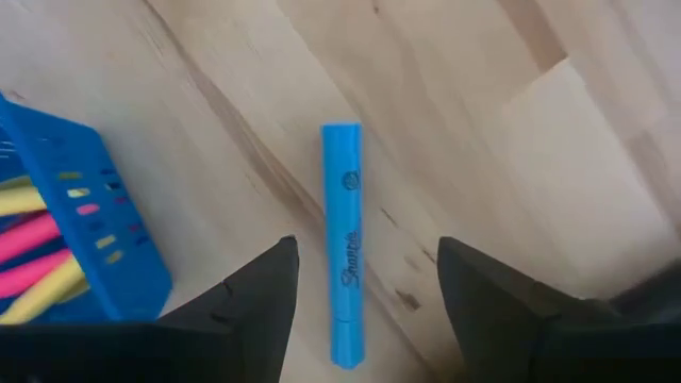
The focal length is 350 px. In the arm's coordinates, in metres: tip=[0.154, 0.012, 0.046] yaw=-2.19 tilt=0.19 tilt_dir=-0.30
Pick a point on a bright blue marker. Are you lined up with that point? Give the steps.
Bright blue marker: at (343, 245)
Going straight down, the gripper lands at: (366, 210)
Error right in the image ≈ -0.011 m
Error up in the image ≈ -0.013 m
Image right, in the arm's axes = (cos(yaw), sin(yaw)) = (cos(-2.19), sin(-2.19)) = (-0.580, -0.814)
Image up, in the arm's axes = (-sin(yaw), cos(yaw)) = (0.814, -0.580)
Move = error right · image right + error up · image up = -0.011 · (-0.580, -0.814) + (-0.013) · (0.814, -0.580) = (-0.004, 0.016) m
Target = tip + move = (0.154, 0.012) + (-0.004, 0.016) = (0.150, 0.028) m
Length of the move = √((-0.004)² + 0.016²) = 0.016 m
Lined up (within 0.02 m)? 0.016 < 0.02, so yes
